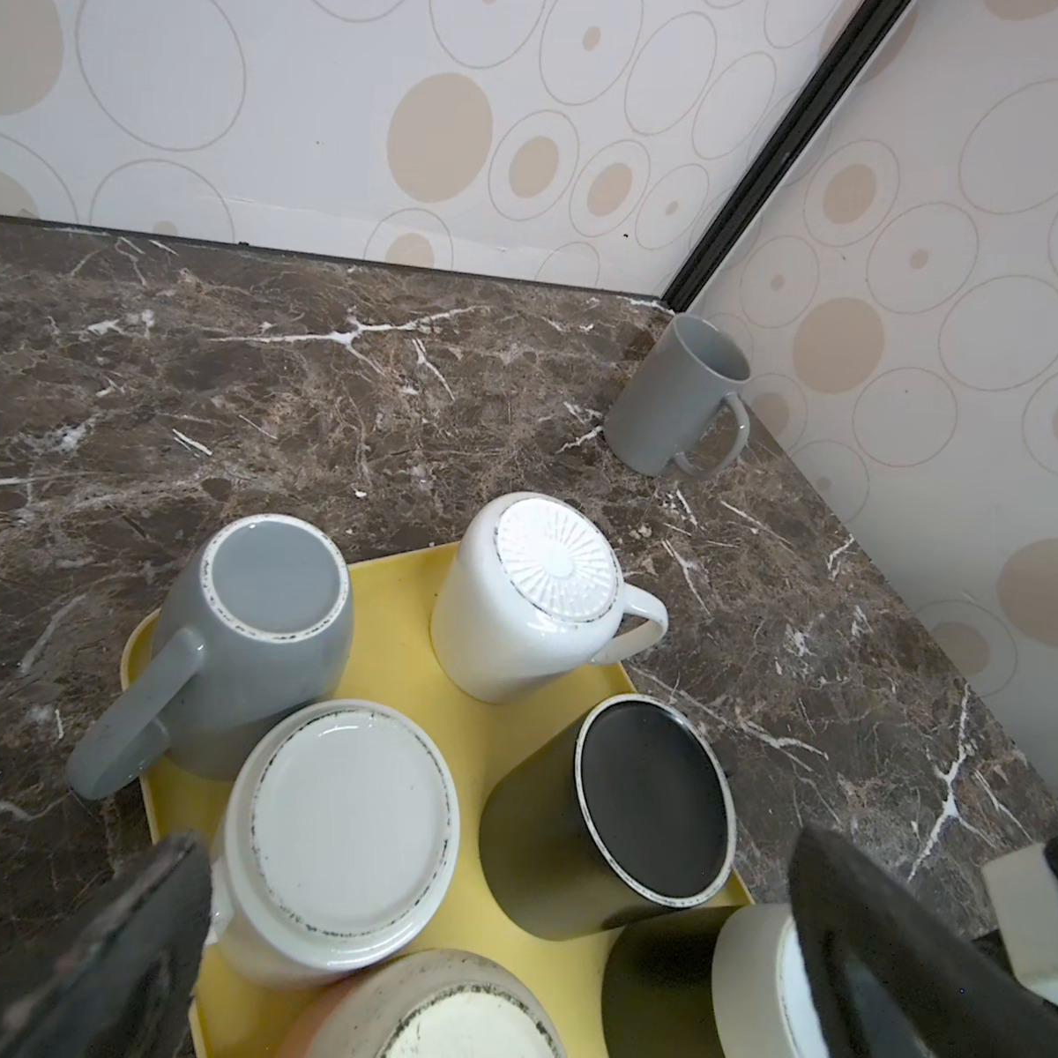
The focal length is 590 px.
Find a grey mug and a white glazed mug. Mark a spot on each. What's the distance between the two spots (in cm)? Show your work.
Grey mug: at (689, 380), depth ≈ 47.6 cm
White glazed mug: at (537, 597), depth ≈ 28.6 cm
Gap in the image plane ≈ 19.6 cm
Depth gap = 47.6 - 28.6 = 19.0 cm
Distance = √(gap in the image plane² + depth gap²) = √(19.6² + 19.0²) = 27.3 cm
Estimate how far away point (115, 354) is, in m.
0.372
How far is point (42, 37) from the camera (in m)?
0.369
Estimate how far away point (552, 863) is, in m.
0.243
